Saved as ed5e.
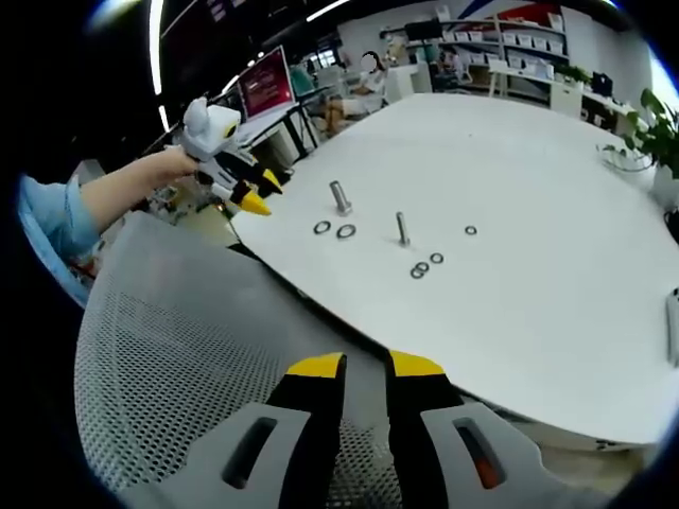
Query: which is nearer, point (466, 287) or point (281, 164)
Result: Point (466, 287).
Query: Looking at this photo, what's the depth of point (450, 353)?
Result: 8.3 inches.
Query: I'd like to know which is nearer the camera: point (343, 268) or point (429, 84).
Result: Point (343, 268).
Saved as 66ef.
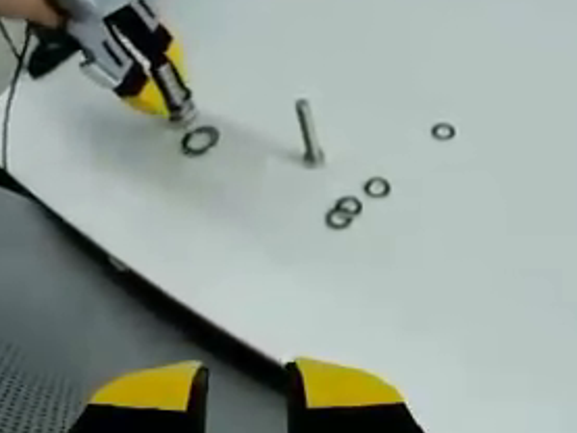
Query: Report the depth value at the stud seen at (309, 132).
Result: 12.4 inches.
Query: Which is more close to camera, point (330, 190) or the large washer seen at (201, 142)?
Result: Point (330, 190).
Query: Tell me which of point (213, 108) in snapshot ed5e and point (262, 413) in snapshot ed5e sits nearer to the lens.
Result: Point (262, 413) in snapshot ed5e.
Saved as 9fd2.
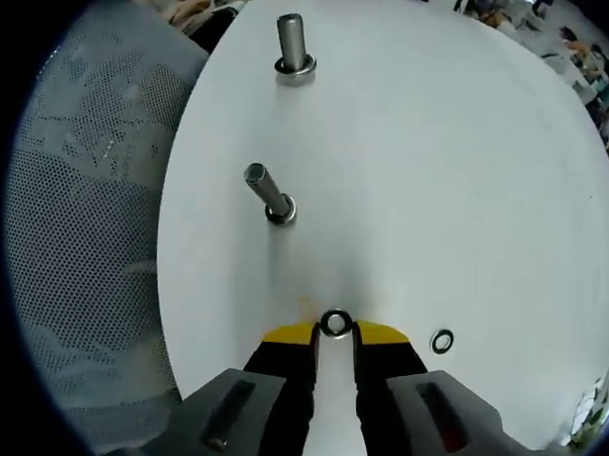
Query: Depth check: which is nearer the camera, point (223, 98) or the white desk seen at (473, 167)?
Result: The white desk seen at (473, 167).
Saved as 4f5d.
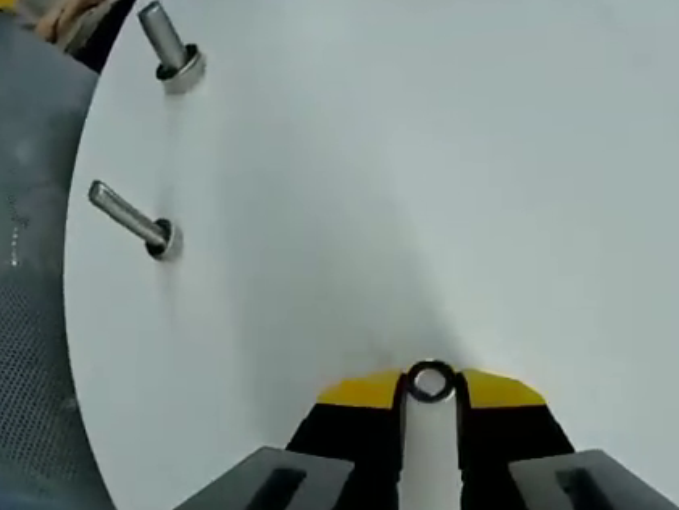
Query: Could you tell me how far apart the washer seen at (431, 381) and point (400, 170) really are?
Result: 3.8 inches.
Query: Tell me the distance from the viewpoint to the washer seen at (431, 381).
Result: 4.9 inches.
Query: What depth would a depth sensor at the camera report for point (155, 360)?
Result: 5.9 inches.
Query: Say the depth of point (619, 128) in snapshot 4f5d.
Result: 5.7 inches.
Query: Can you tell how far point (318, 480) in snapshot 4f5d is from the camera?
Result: 2.3 inches.
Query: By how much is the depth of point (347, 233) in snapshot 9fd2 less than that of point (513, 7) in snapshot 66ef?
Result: 11.0 inches.
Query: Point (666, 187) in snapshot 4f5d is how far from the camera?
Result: 5.0 inches.
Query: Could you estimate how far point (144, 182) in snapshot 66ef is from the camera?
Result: 14.5 inches.
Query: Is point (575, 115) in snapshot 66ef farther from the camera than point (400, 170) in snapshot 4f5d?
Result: Yes.
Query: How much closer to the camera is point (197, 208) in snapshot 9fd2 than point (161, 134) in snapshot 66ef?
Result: 9.9 inches.
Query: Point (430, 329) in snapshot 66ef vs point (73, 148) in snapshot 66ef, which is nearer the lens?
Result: Point (430, 329) in snapshot 66ef.
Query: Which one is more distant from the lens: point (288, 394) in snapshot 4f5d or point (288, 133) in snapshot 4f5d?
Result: Point (288, 133) in snapshot 4f5d.
